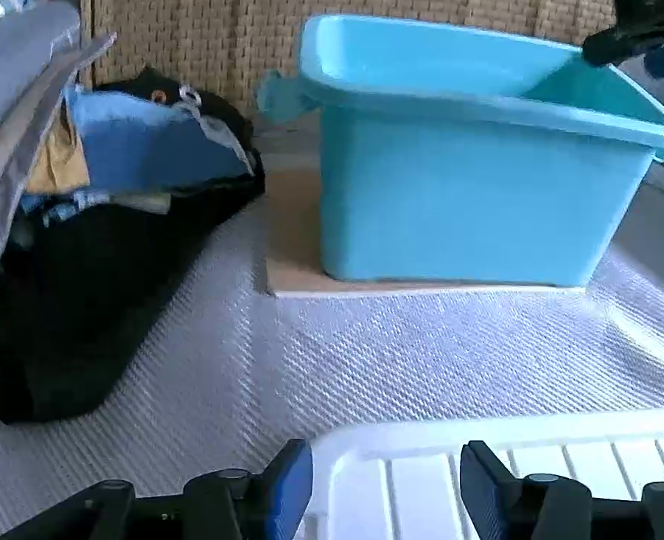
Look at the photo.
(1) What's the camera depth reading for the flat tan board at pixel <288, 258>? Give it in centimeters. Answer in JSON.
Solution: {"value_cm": 40.8}
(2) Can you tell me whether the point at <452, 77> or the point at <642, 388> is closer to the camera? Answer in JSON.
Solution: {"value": "point at <642, 388>"}
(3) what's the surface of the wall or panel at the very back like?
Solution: it has a tan, basket-like woven pattern.
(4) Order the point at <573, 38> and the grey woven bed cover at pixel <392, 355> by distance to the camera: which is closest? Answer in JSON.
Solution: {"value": "grey woven bed cover at pixel <392, 355>"}
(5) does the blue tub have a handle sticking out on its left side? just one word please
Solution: yes
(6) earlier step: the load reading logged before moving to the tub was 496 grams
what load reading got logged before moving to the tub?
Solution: 496 grams
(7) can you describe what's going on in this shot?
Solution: a light blue plastic tub sits on a flat tan board on top of a textured grey cover, with a black bag or pile of fabric holding blue and tan cloth to the left. a white ridged plastic item is in the foreground between two dark gripper fingers, and a woven panel runs along the back.
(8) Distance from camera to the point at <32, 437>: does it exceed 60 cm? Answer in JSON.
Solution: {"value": false}
